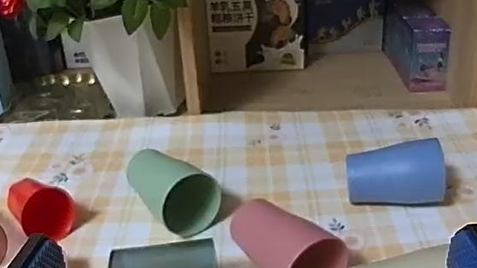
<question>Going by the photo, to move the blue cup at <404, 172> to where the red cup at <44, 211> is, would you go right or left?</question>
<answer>Left.</answer>
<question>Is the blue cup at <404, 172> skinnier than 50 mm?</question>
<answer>No.</answer>
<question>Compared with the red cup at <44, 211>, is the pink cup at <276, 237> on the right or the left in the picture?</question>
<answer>Right.</answer>
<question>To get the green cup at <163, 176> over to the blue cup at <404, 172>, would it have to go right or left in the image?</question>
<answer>Right.</answer>
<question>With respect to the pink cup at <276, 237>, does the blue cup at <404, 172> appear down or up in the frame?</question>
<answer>Up.</answer>
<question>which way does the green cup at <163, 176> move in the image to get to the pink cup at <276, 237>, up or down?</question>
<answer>Down.</answer>
